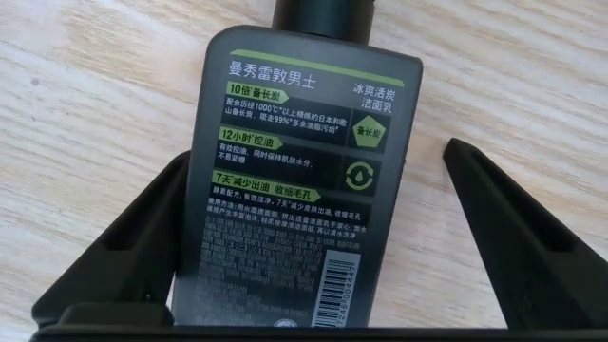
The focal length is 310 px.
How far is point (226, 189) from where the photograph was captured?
85mm

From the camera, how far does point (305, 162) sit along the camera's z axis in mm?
81

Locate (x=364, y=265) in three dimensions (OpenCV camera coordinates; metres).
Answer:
(0.018, 0.028, 0.090)

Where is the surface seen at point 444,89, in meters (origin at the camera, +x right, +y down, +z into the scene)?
(0.060, -0.034, 0.128)

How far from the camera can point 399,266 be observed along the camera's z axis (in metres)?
0.143

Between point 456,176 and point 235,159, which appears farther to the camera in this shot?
point 456,176

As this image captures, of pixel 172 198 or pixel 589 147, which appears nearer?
pixel 172 198

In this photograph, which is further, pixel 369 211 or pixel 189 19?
pixel 189 19

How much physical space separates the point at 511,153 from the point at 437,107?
39 millimetres

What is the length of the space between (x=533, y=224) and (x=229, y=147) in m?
0.086

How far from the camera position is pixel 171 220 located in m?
0.089

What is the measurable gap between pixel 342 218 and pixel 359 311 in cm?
3.1

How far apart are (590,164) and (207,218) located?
0.160 m

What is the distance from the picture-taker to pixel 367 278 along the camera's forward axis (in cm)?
9.1

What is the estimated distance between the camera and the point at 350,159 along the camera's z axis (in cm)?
8.0

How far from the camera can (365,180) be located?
0.083 metres

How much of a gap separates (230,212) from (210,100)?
0.031 m

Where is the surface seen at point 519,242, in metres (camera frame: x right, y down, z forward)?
(0.057, 0.018, 0.079)

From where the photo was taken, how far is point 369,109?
7.7cm

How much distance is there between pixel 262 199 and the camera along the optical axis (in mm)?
85

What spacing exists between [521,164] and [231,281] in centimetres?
12.9
